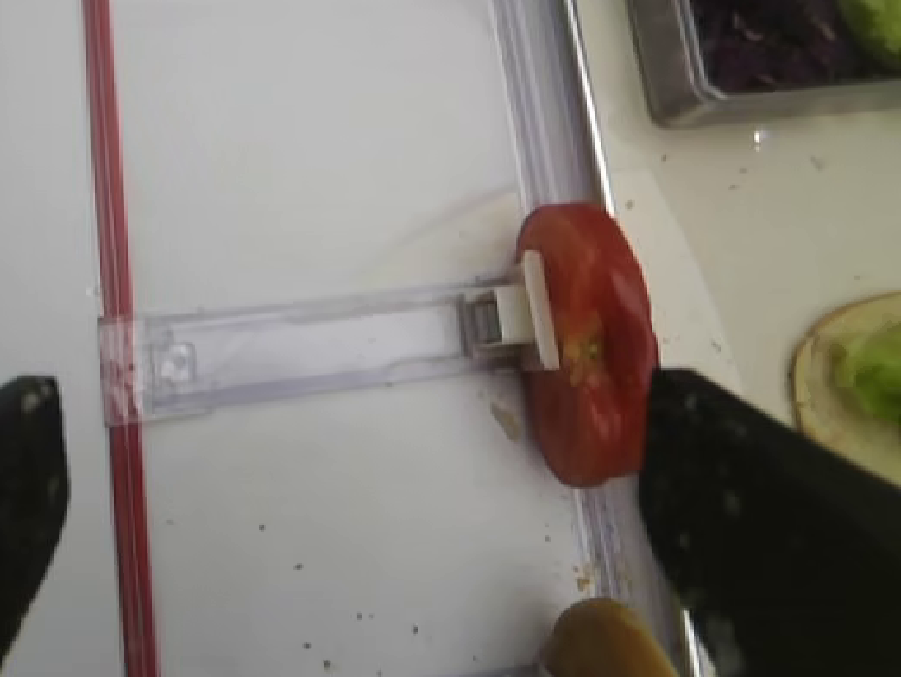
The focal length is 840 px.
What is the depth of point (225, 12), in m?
0.338
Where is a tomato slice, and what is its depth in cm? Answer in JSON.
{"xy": [587, 406], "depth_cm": 26.3}
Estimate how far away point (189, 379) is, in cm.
30.7
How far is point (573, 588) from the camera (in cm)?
30.8
